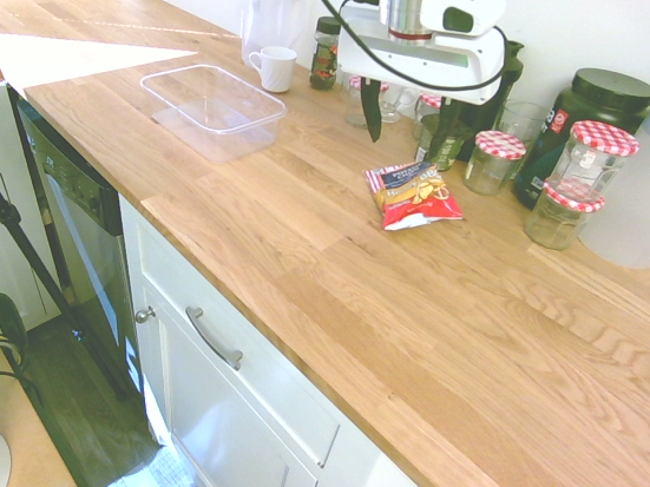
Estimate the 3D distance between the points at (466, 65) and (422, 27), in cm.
6.3
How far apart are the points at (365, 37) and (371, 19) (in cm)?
2.3
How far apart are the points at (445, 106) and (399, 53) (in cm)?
8.3
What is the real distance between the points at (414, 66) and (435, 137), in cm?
9.4
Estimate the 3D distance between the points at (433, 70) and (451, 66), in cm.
2.1
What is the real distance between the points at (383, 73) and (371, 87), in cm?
3.5
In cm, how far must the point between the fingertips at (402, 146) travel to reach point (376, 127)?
4.4
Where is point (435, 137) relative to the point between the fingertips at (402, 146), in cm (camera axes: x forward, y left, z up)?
-5.5, -2.6, 0.5
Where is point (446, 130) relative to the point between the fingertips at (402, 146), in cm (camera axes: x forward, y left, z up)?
-5.5, -3.9, 1.4
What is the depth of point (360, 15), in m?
0.550
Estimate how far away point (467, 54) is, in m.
0.486
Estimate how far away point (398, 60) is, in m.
0.544
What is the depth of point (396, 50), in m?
0.541
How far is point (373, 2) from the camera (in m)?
0.541
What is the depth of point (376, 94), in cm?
60.0
